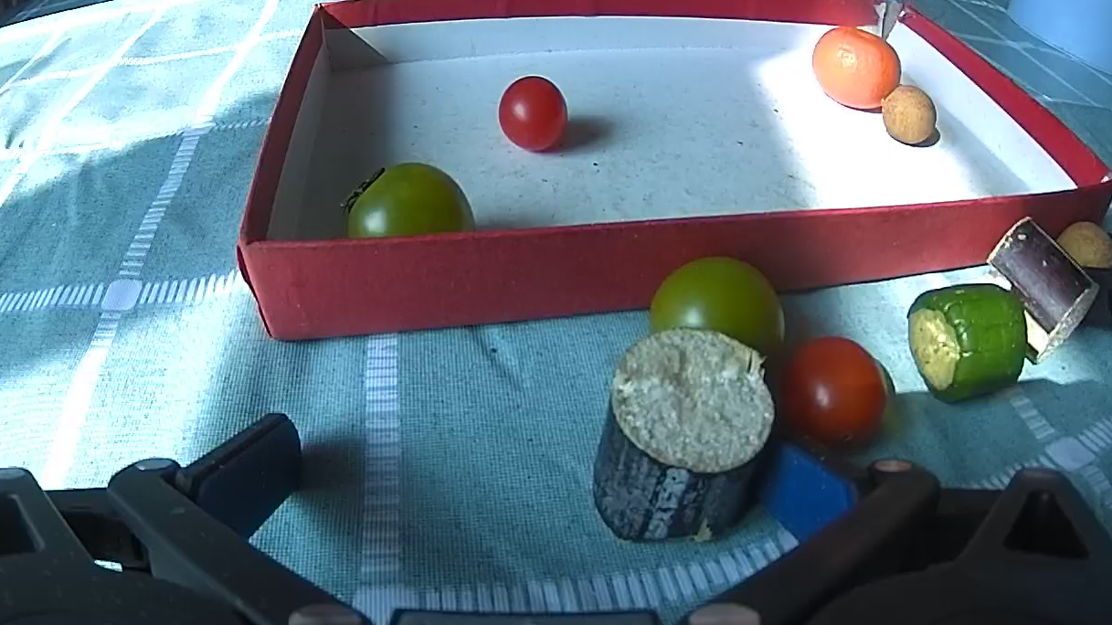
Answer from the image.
Q1. Give me the range from the camera to the green tomato at 719,294.
A1. 15 centimeters.

Q2. is the red cherry tomato at 532,109 thinner than 4 centimeters across
True or false?
A2. True.

Q3. What's the distance from my viewpoint to the small tan round fruit at 907,109?
A3. 26 centimeters.

